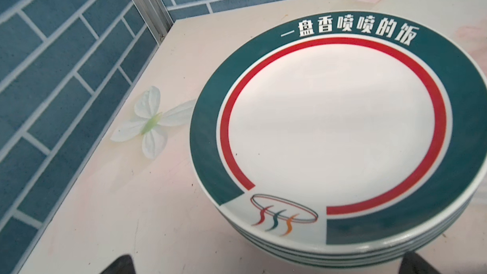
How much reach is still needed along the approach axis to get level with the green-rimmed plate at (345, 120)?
The green-rimmed plate at (345, 120): 12.0 cm.
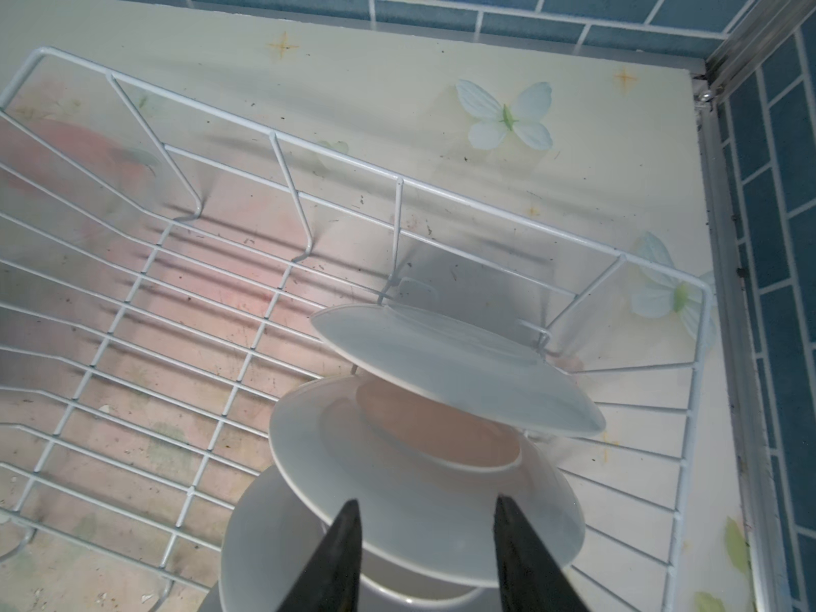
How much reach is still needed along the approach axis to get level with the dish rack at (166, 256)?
The dish rack at (166, 256): 24.6 cm.
